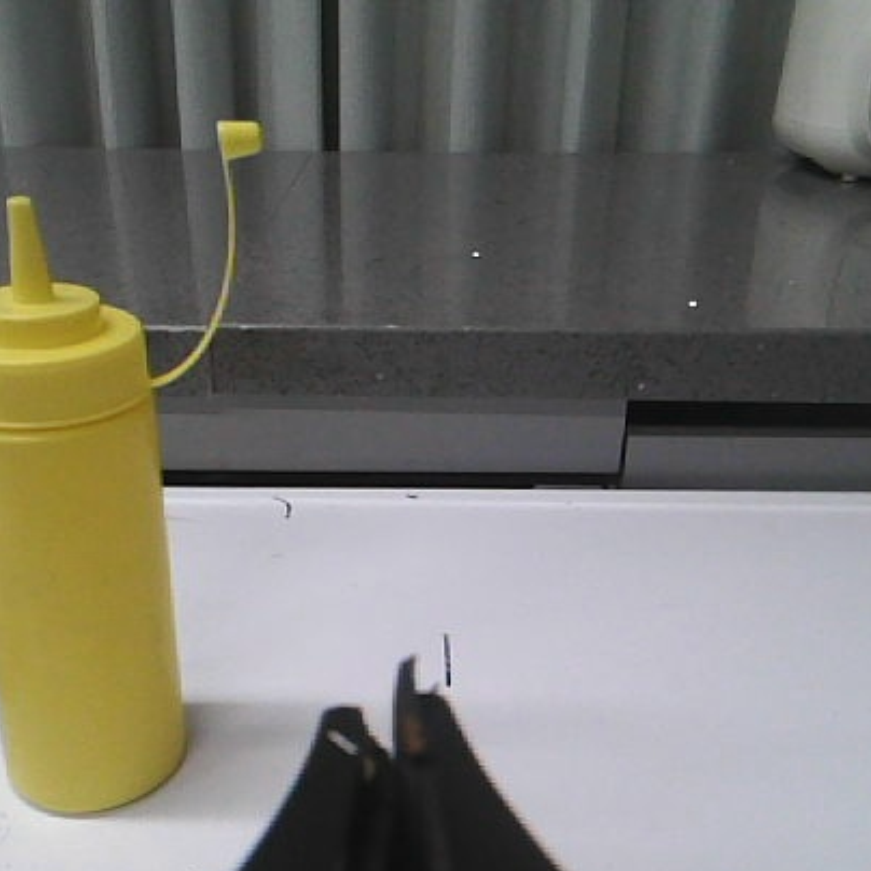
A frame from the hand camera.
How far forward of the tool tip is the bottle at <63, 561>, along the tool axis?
around 195 mm

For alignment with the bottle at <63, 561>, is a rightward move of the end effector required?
no

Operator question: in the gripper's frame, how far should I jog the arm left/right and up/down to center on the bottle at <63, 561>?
97 mm to the left, then 61 mm down

